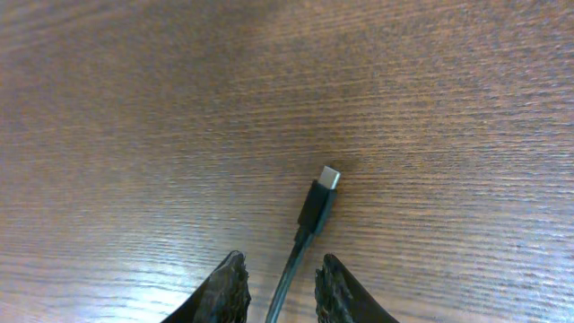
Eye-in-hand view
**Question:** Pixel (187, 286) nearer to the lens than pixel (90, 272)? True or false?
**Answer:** True.

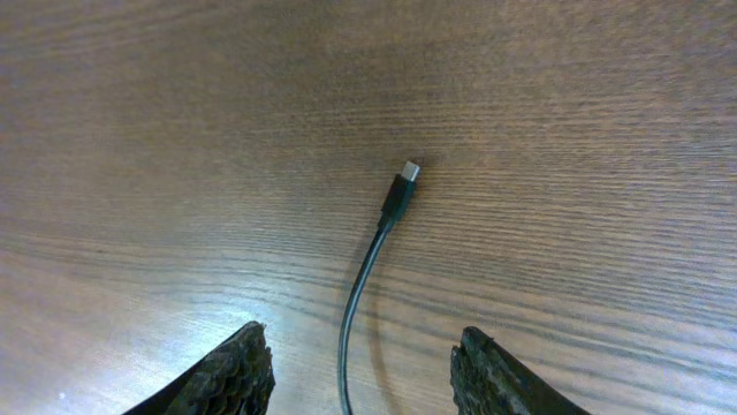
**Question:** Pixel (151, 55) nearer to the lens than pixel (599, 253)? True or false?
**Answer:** False.

